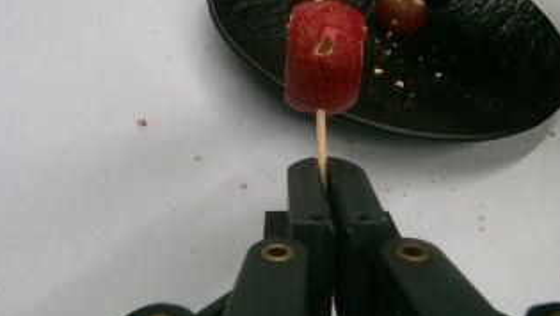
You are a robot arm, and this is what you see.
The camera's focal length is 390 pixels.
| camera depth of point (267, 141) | 17.8 cm. |
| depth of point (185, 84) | 19.5 cm. |
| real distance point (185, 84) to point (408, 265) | 15.7 cm. |
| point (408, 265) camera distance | 6.4 cm. |
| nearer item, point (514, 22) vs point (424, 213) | Point (424, 213). |
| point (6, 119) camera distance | 16.7 cm. |
